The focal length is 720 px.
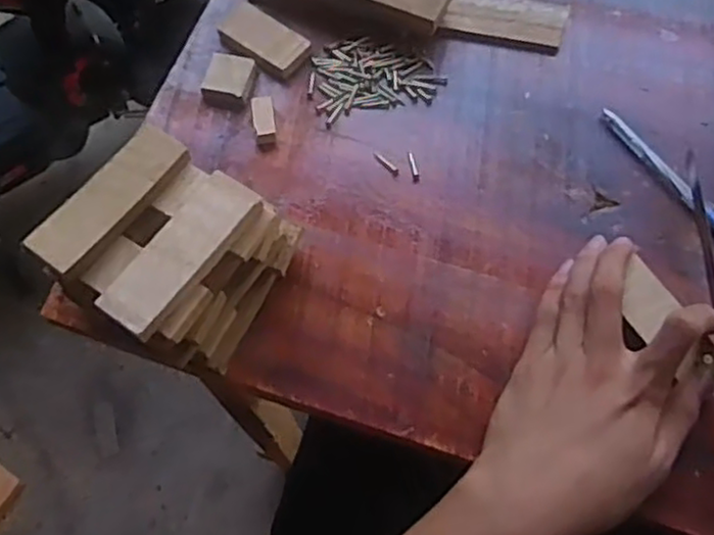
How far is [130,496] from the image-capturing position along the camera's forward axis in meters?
1.32

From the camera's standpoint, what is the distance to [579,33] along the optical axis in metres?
0.53

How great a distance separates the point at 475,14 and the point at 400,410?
0.30 metres

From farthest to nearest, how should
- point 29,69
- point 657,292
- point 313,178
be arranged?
point 29,69
point 313,178
point 657,292

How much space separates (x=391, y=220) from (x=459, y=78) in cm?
12.5

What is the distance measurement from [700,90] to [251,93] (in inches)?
12.57

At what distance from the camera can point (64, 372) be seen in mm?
1390

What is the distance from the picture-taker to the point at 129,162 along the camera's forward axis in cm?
40.9

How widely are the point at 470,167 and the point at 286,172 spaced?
126mm

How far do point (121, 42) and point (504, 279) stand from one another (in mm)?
1123

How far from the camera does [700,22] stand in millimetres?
535

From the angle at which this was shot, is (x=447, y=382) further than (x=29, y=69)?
No

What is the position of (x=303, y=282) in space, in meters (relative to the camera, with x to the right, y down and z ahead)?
(-0.034, 0.010, 0.460)

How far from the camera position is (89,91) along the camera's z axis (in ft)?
4.38

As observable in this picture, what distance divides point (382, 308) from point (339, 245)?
5.2 cm

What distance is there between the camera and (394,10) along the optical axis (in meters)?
0.51

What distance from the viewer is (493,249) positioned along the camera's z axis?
18.21 inches

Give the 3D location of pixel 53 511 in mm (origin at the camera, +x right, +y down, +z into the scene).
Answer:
(-558, 448, 1313)

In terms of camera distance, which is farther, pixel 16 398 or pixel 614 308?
pixel 16 398

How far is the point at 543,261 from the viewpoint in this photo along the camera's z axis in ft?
1.50

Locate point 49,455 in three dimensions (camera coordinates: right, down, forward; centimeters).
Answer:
(-58.3, 35.7, 135.3)

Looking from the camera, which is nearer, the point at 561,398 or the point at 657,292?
the point at 561,398

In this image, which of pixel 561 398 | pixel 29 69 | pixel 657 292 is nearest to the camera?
pixel 561 398
